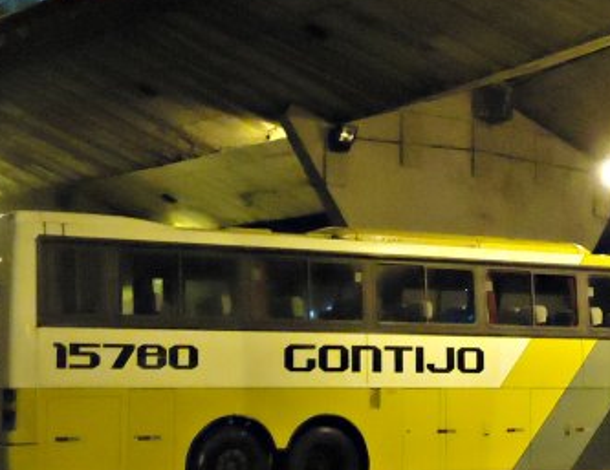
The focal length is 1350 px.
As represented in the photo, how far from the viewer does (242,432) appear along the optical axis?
52.7 feet

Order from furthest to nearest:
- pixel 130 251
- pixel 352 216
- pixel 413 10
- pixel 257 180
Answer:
pixel 257 180 → pixel 352 216 → pixel 413 10 → pixel 130 251

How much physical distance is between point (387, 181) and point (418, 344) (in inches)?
495

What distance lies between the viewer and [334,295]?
1671 centimetres

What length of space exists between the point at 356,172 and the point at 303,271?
12.7 meters

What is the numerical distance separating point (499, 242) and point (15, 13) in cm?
1888

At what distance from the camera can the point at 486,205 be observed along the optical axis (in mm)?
30198

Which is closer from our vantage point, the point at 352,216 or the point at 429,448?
the point at 429,448

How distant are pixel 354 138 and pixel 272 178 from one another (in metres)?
8.61

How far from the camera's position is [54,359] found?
1491 cm

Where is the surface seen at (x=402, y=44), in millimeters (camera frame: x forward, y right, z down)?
(24639, 1775, -3486)

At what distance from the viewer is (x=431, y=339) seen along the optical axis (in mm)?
17138

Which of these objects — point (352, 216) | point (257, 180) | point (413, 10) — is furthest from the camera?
point (257, 180)

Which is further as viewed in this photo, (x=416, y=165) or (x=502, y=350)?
(x=416, y=165)

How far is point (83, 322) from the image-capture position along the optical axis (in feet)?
49.6

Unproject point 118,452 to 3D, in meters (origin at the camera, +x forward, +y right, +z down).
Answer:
(15.21, -2.07, 2.41)

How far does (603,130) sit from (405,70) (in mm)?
6718

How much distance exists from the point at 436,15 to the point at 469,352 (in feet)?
25.9

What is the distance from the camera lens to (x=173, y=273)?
51.6 feet

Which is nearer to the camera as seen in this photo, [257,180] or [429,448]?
[429,448]

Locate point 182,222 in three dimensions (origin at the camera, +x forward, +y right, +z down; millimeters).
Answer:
(43899, -3949, -418)

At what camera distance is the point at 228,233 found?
1621 centimetres

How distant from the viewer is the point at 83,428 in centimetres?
1501
